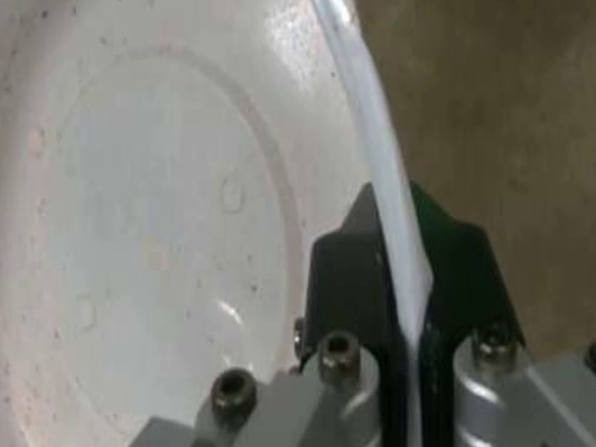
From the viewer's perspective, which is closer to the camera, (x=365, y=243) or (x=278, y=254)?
(x=365, y=243)

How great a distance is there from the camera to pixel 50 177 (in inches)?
8.54

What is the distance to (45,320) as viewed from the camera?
8.71 inches

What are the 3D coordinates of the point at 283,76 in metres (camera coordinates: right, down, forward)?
(-0.004, -0.037, 0.181)

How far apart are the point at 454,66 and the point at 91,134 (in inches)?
24.27

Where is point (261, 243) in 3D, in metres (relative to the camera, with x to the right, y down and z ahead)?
(-0.012, 0.005, 0.191)

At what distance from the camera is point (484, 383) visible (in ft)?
0.29

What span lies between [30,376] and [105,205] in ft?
0.20

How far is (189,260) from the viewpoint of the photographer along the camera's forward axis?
0.20 meters

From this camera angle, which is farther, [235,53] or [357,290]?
[235,53]

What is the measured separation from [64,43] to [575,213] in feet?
2.16

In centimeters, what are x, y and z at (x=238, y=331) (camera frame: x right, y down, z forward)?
(-2.0, 2.8, 19.6)

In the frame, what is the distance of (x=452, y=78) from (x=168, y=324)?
621mm

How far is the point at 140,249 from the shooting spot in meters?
0.21

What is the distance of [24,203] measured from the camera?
22.1 centimetres

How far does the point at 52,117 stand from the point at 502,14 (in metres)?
0.63

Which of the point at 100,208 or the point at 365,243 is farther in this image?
the point at 100,208

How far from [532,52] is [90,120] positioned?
24.66 inches

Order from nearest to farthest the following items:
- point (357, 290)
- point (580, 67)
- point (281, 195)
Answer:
point (357, 290), point (281, 195), point (580, 67)

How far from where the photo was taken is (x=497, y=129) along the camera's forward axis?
721 millimetres

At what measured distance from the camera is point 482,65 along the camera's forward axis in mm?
717

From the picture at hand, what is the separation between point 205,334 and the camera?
20.0 centimetres

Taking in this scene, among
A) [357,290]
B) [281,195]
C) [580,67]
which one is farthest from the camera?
[580,67]
